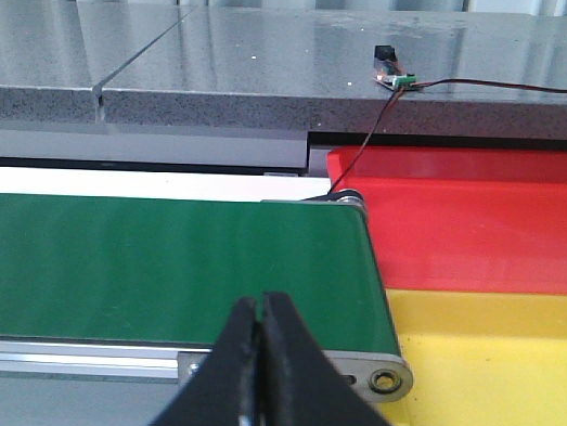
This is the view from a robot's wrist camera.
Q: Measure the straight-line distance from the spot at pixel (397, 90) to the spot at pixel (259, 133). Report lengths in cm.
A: About 15.1 cm apart.
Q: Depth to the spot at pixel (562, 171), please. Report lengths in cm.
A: Depth: 59.1 cm.
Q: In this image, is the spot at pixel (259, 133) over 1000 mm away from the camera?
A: no
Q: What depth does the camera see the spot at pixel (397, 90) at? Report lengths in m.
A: I'd estimate 0.559 m.
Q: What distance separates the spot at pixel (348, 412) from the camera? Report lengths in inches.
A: I'd estimate 2.9 in.
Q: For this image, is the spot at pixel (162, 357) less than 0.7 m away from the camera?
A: yes
